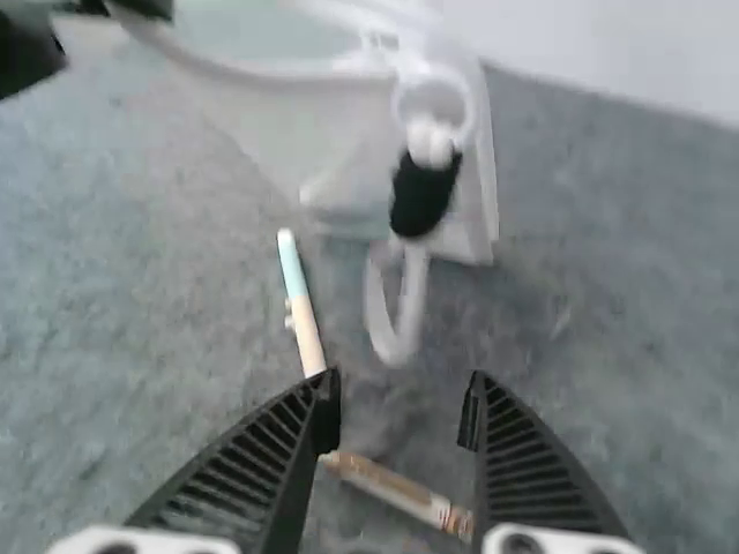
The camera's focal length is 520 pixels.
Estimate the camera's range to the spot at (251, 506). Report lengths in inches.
About 3.3 in.

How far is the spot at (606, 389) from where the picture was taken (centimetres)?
About 24.7 cm.

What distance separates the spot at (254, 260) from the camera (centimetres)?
About 32.1 cm.

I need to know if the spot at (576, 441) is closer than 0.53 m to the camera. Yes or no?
Yes.

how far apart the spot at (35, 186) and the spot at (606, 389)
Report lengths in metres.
About 0.416 m.

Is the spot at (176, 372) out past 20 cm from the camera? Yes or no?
Yes.

